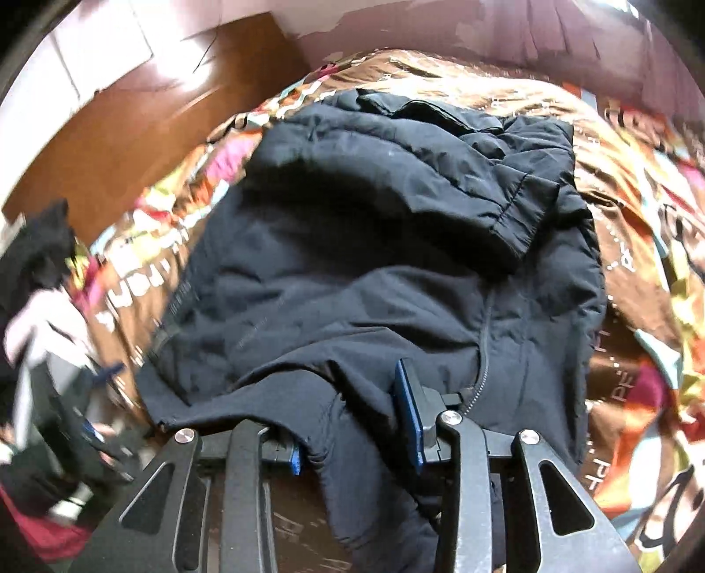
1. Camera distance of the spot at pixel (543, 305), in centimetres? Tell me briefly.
From the viewpoint of this photo, the spot at pixel (543, 305) is 19.2 centimetres away.
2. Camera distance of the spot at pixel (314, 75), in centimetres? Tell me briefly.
From the viewpoint of this photo, the spot at pixel (314, 75) is 79.0 centimetres away.
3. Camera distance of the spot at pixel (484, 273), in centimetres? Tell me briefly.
From the viewpoint of this photo, the spot at pixel (484, 273) is 21.9 centimetres away.
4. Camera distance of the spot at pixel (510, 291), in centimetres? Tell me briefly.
From the viewpoint of this photo, the spot at pixel (510, 291) is 20.9 centimetres away.
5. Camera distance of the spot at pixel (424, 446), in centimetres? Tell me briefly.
From the viewpoint of this photo, the spot at pixel (424, 446) is 7.1 centimetres away.
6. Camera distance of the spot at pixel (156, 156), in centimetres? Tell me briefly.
From the viewpoint of this photo, the spot at pixel (156, 156) is 67.5 centimetres away.
